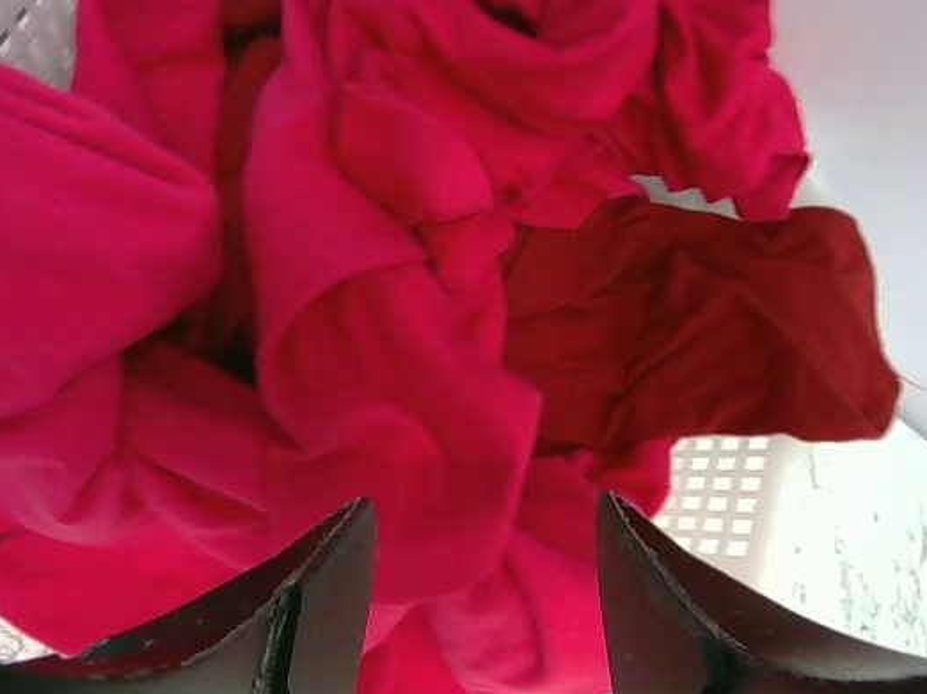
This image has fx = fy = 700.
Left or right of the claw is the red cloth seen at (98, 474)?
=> Left, no doubt.
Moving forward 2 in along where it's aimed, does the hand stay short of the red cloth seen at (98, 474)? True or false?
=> false
